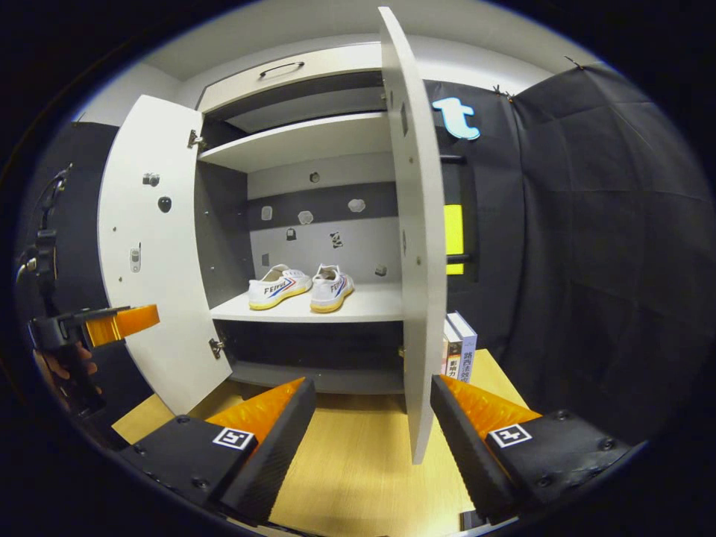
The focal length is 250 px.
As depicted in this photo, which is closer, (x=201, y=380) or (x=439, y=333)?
(x=439, y=333)

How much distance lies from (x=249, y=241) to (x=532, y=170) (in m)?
1.164

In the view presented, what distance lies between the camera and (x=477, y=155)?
2.614 feet

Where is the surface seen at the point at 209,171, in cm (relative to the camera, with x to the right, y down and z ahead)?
(-40.5, -29.9, 50.2)

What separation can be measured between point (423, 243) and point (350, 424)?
551mm

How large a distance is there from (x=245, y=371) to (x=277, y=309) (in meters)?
0.251

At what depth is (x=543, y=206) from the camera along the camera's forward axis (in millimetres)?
715

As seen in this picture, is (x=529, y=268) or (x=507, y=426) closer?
(x=507, y=426)

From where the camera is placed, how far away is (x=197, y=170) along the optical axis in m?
0.447

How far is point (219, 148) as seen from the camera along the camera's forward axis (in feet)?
1.430

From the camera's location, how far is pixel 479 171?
2.661ft

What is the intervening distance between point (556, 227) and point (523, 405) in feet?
2.379

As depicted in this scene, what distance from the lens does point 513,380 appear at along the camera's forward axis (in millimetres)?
872

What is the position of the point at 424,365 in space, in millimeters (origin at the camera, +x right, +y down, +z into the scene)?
(55, 93, 181)

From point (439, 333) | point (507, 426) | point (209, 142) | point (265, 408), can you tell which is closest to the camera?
point (507, 426)

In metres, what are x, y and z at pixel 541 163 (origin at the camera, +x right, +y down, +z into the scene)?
(0.744, -0.501, 0.661)

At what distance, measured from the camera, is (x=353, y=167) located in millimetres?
658

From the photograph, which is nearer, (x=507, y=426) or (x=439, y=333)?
(x=507, y=426)

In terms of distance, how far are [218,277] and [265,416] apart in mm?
577

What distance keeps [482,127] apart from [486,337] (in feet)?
3.581

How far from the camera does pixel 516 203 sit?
0.825m

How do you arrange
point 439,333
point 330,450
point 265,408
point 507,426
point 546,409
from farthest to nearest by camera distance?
point 546,409 → point 330,450 → point 439,333 → point 265,408 → point 507,426

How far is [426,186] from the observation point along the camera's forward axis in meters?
0.151
